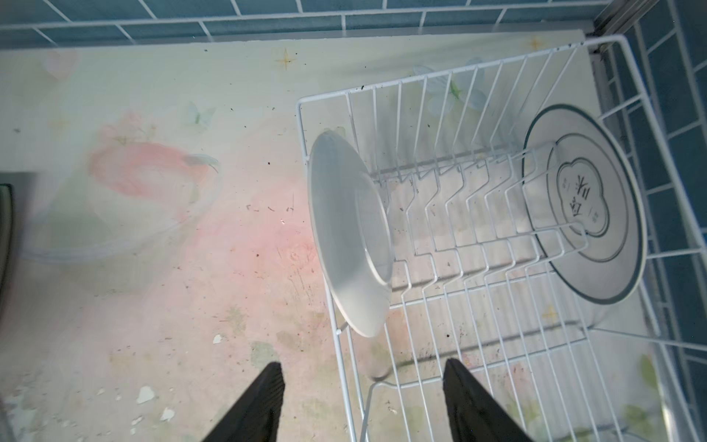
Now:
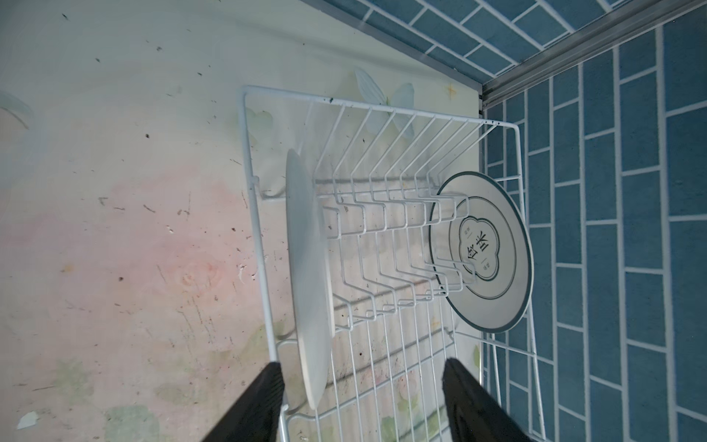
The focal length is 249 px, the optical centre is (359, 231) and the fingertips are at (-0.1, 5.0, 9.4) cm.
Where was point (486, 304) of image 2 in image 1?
[604, 268]
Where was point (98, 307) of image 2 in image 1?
[246, 273]
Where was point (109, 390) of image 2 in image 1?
[253, 329]
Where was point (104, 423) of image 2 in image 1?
[251, 351]
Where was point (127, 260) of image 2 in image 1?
[260, 243]
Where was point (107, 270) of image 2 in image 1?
[251, 249]
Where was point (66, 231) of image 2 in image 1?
[233, 227]
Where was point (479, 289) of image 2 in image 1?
[594, 252]
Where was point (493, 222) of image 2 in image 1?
[589, 157]
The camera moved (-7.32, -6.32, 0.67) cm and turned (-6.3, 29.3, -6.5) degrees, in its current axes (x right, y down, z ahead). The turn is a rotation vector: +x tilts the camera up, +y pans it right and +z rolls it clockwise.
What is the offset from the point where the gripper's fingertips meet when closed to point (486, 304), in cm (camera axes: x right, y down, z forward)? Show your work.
Same point in image 1: (604, 268)
Lens distortion: small
With the camera's turn undone = (604, 268) rotated by (6.3, -29.3, 6.5) degrees = (423, 248)
Parallax in x = 423 - 486 = -63 px
Pixels from centre = 423 - 359 = 64 px
Depth = (focal length × move right - pixels from centre × move ahead) / parallax = (249 × (-7.32) - 64 × 0.67) / (-63) = (-1822.68 - 42.88) / (-63) = -1865.56 / (-63) = 29.6 cm
Right of the camera ≈ 15.1 cm
Down from the camera ≈ 8.1 cm
From the fingertips = (right, down, depth) - fingertips = (15.1, 8.1, 29.6) - (-0.1, 5.0, 9.4) = (15.2, 3.1, 20.2) cm
Would the fingertips close on that exact spot? no
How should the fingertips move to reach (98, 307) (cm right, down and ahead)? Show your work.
Same point in image 1: (246, 273)
Lens distortion: small
With the camera's turn undone = (246, 273) rotated by (6.3, -29.3, 6.5) degrees = (18, 230)
Parallax in x = 18 - 98 = -80 px
Pixels from centre = 18 - 359 = -341 px
Depth = (focal length × move right - pixels from centre × move ahead) / parallax = (249 × (-7.32) - (-341) × 0.67) / (-80) = (-1822.68 - (-228.47)) / (-80) = -1594.21 / (-80) = 19.9 cm
Right of the camera ≈ -21.0 cm
Down from the camera ≈ 5.6 cm
From the fingertips = (right, down, depth) - fingertips = (-21.0, 5.6, 19.9) - (-0.1, 5.0, 9.4) = (-20.9, 0.6, 10.5) cm
Would the fingertips close on that exact spot? no
